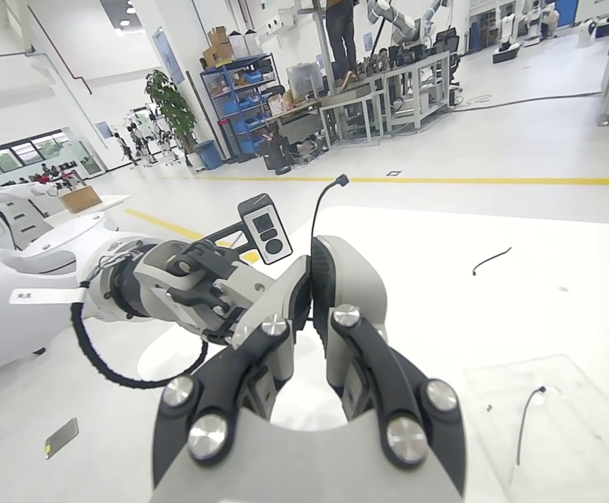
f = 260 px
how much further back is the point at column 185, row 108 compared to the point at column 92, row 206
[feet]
7.7 feet
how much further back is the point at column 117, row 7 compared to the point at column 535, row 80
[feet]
5.6 feet
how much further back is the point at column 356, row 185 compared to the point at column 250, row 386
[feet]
8.6 feet
